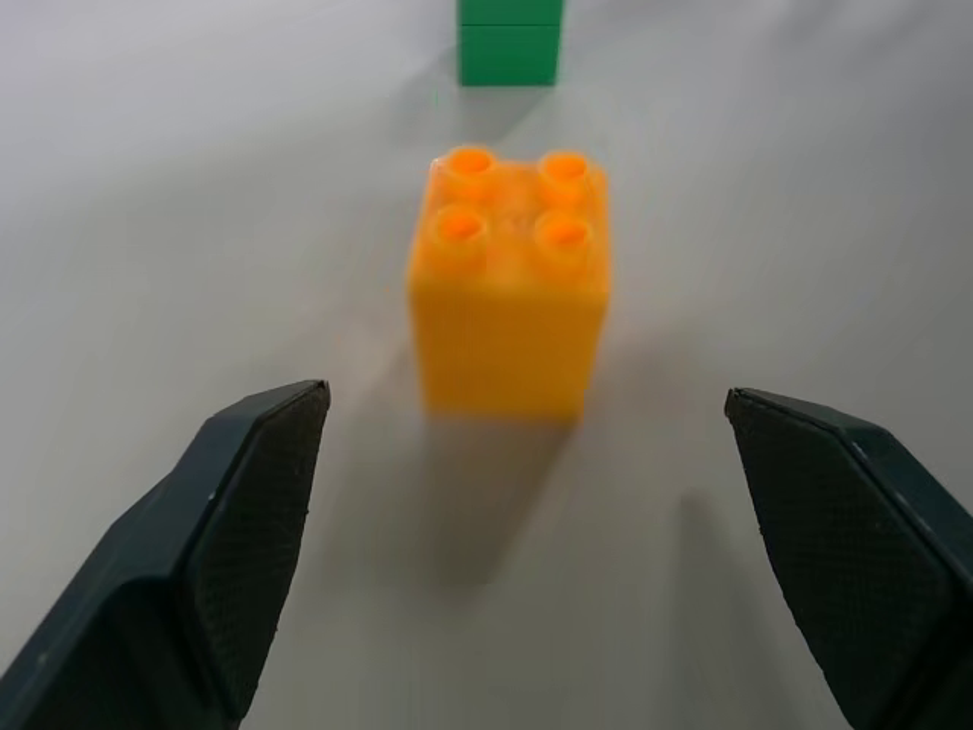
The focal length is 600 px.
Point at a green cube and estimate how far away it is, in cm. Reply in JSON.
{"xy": [510, 43], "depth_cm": 18.8}
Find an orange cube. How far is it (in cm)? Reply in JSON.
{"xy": [513, 280], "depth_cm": 9.7}
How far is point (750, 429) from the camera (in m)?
0.093
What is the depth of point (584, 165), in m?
0.110
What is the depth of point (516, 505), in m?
0.110
